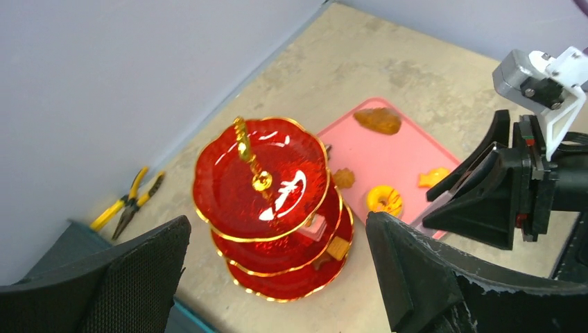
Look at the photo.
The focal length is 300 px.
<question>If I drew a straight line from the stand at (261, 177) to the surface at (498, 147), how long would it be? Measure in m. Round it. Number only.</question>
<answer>0.25</answer>
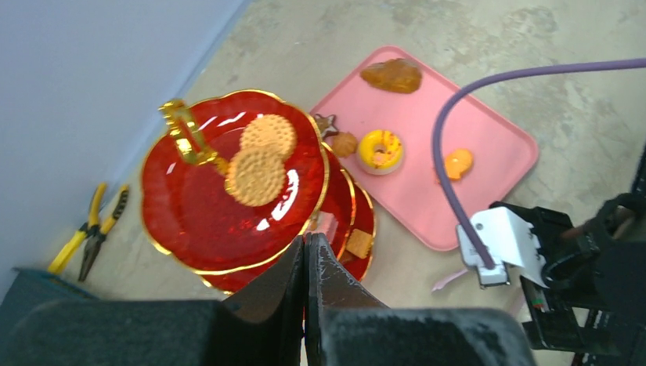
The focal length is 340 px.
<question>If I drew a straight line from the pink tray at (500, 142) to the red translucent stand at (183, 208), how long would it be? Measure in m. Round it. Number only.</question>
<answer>0.44</answer>
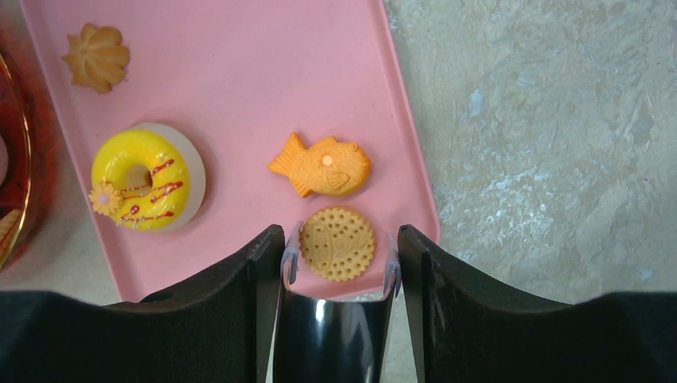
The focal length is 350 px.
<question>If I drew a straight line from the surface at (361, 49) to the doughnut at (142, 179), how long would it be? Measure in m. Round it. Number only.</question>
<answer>0.16</answer>
